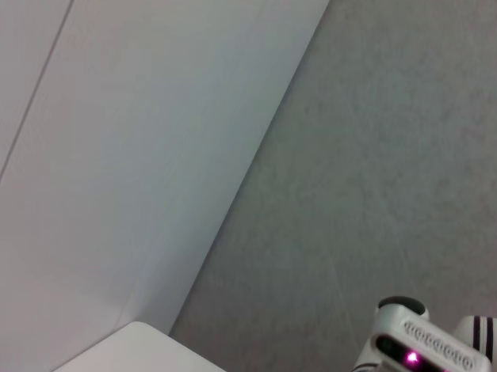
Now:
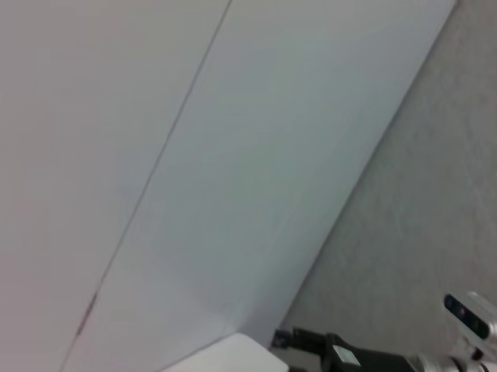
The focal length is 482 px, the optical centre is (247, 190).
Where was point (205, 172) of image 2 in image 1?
[71, 170]
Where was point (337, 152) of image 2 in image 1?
[228, 132]
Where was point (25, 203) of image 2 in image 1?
out of view
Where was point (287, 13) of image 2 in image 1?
out of view
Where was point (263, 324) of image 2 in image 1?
[165, 308]
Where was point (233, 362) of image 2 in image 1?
[129, 355]
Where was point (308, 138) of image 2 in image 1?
[194, 121]
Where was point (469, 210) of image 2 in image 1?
[357, 181]
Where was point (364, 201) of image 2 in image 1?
[261, 177]
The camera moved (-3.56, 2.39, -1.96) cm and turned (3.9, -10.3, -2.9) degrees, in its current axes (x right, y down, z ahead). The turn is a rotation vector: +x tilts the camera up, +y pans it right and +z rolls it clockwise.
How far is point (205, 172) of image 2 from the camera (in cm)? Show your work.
In image 1: (71, 170)
Lens distortion: small
Corrected for the turn = (71, 170) rotated by (-3.9, 10.3, 2.9) degrees = (165, 197)
Disparity in x = 165 - 205 = -40 px
Pixels from centre = 165 - 247 = -82 px
Depth = (focal length × move right - pixels from centre × move ahead) / disparity = (482 × (-3.56) - (-82) × (-1.96)) / (-40) = (-1715.92 - 160.72) / (-40) = -1876.64 / (-40) = 46.9 cm
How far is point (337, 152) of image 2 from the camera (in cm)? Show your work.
In image 1: (228, 132)
Lens distortion: small
Corrected for the turn = (228, 132) rotated by (-3.9, 10.3, 2.9) degrees = (317, 166)
Disparity in x = 317 - 337 = -20 px
Pixels from centre = 317 - 247 = 70 px
Depth = (focal length × move right - pixels from centre × move ahead) / disparity = (482 × (-3.56) - 70 × (-1.96)) / (-20) = (-1715.92 - (-137.2)) / (-20) = -1578.72 / (-20) = 78.9 cm
